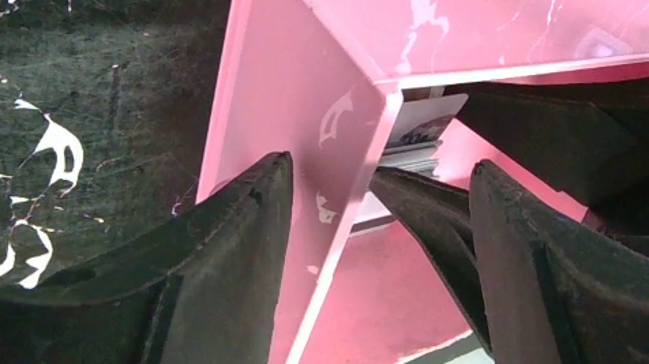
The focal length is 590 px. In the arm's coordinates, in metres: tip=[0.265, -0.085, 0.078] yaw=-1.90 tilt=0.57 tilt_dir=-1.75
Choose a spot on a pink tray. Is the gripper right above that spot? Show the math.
Pink tray: at (363, 19)
Going straight down, the gripper lands at: (271, 30)
Error right in the image: about 0.008 m
Error up in the image: about 0.031 m
Image right, in the arm's axes = (cos(yaw), sin(yaw)) = (cos(-1.90), sin(-1.90)) = (-0.323, -0.946)
Image up, in the arm's axes = (-sin(yaw), cos(yaw)) = (0.946, -0.323)
Move = error right * image right + error up * image up = 0.008 * (-0.323, -0.946) + 0.031 * (0.946, -0.323) = (0.027, -0.018) m
Goal = tip + move = (0.265, -0.085) + (0.027, -0.018) = (0.292, -0.103) m
Length of the move = sqrt(0.027^2 + (-0.018)^2) = 0.032 m
Lined up (within 0.02 m)? 0.032 >= 0.02, so no
